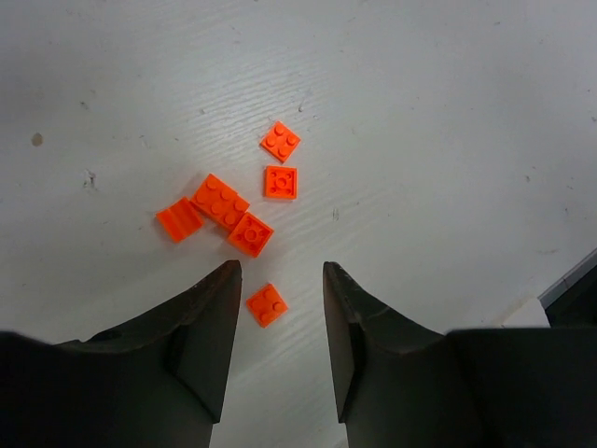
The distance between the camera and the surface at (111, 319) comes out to 16.0 cm.
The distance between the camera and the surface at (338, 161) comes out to 20.3 cm.
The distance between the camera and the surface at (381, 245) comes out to 20.8 cm.
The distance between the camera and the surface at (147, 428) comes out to 6.4 cm.
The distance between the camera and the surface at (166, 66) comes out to 17.6 cm.
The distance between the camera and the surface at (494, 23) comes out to 25.1 cm.
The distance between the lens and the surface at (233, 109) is 18.6 cm.
